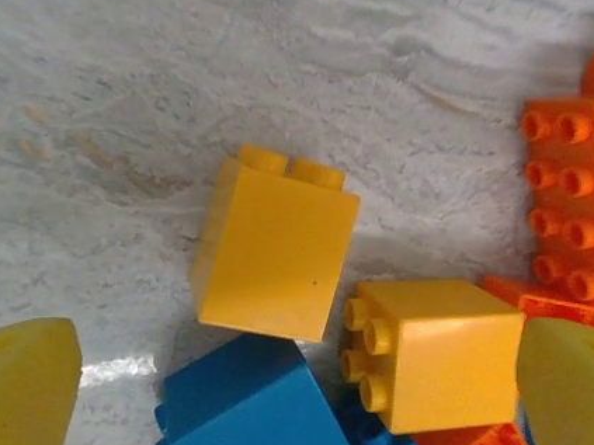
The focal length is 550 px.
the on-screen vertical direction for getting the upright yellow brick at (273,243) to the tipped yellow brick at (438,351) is down
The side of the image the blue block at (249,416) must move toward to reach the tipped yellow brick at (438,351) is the right.
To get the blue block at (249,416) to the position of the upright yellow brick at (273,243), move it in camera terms 6 mm to the right, 43 mm up and 2 mm back.
